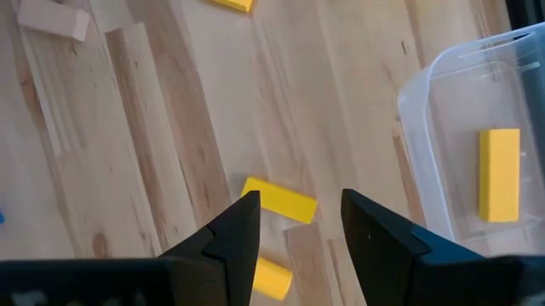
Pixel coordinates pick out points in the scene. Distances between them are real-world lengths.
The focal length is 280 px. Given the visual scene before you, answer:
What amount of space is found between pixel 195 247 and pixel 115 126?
0.926 feet

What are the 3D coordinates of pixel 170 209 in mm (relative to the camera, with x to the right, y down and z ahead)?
(-114, 60, 296)

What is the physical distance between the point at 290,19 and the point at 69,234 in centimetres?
33.1

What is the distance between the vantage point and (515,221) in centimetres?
28.6

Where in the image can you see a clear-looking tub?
(476, 144)

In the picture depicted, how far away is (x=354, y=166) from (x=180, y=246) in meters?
0.247

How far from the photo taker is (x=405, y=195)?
289mm

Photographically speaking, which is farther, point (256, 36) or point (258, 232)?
point (256, 36)

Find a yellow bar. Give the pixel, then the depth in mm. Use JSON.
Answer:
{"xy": [279, 201], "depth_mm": 278}

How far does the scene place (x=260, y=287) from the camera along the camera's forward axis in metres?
0.272

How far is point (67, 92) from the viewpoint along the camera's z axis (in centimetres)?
29.4

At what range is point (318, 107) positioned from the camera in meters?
0.288

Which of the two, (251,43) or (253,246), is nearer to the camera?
(253,246)

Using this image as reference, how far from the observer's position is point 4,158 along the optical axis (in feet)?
0.978

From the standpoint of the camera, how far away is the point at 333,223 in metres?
0.292

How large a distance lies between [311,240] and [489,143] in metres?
0.199

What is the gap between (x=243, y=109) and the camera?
290mm

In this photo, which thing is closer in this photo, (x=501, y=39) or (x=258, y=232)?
(x=258, y=232)

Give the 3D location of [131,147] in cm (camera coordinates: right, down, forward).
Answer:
(-15.6, -0.7, 29.5)
